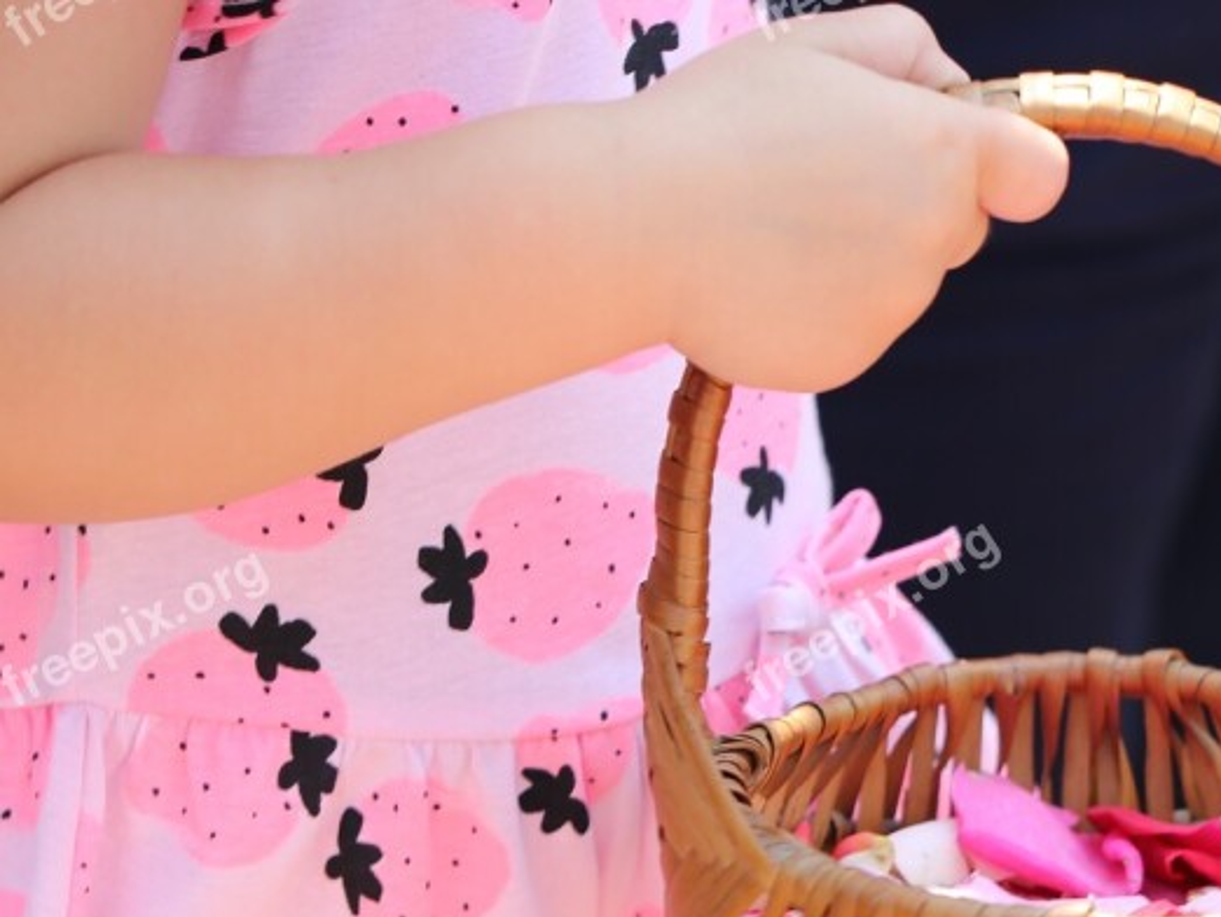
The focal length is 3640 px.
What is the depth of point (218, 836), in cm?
72.6
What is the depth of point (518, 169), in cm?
64.9
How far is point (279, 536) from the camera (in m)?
0.731
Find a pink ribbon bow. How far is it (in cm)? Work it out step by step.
Pixel: (843, 609)
Edge pixels: (754, 714), (948, 529)
Size in pixels = sqrt((948 - 754)^2 + (714 - 529)^2) = 268 px
True size: about 5.9 cm
Depth = focal length * true size / size in pixels = 3640 * 5.9 / 268 = 80.1 cm
